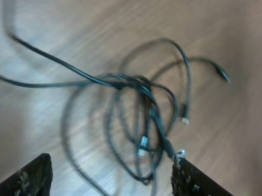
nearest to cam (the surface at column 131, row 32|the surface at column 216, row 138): surface at column 131, row 32
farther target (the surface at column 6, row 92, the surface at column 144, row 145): surface at column 144, row 145
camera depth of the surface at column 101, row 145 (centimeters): 29.0
